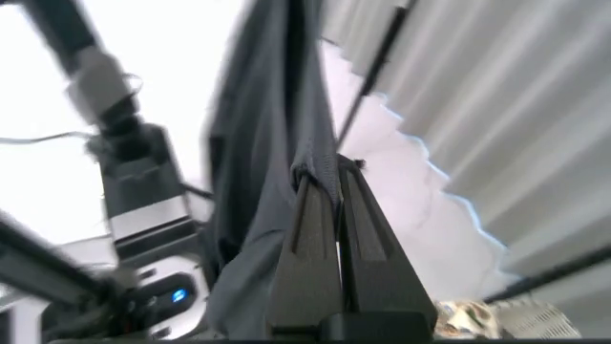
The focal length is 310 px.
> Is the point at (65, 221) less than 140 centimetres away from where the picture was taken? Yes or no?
Yes.
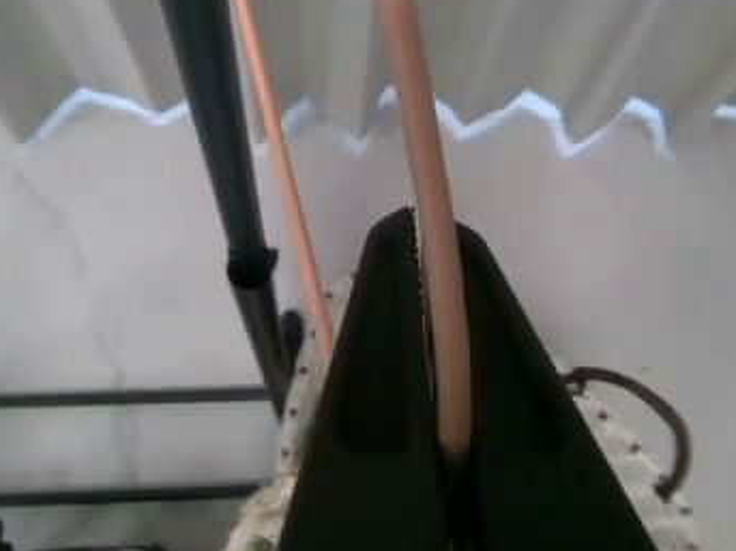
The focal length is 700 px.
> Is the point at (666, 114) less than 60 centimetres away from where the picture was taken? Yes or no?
No.
